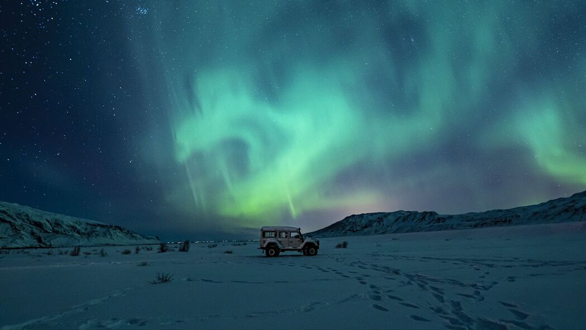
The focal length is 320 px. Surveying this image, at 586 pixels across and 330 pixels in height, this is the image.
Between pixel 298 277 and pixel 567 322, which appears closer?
pixel 567 322

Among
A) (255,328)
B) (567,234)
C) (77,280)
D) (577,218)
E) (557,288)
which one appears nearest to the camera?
(255,328)

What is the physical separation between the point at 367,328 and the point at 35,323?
493cm

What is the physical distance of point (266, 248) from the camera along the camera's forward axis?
19.9m

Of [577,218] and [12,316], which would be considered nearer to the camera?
[12,316]

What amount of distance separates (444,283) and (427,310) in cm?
299

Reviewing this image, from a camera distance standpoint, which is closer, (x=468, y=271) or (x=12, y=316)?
(x=12, y=316)

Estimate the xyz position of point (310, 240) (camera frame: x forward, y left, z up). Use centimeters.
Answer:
(2039, -115, -485)

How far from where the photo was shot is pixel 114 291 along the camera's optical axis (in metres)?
7.35

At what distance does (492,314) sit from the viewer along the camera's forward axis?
4914mm

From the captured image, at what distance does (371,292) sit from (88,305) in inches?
217

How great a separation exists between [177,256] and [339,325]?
61.5 ft

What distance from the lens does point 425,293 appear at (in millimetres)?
6574

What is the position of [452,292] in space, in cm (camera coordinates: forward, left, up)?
(668, -335, -268)

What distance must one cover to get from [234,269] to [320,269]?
10.7 feet

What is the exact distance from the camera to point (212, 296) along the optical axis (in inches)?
263

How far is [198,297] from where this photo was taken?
657 cm

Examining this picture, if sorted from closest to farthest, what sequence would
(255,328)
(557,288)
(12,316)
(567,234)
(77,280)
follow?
1. (255,328)
2. (12,316)
3. (557,288)
4. (77,280)
5. (567,234)

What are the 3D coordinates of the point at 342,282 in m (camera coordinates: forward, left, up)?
(8.17, -1.28, -3.02)

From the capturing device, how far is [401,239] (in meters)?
47.1

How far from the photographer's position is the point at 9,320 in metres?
4.99

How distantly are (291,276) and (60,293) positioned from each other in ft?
19.0

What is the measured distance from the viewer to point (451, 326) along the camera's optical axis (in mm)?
4305
